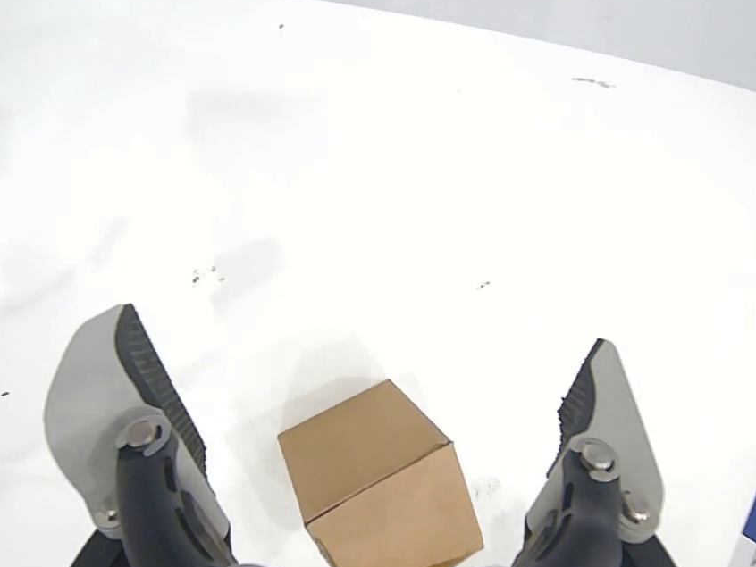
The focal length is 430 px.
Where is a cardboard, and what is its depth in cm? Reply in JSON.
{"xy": [374, 474], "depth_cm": 20.7}
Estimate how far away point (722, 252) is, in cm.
35.3
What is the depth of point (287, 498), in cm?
28.2
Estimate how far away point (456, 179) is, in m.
0.256
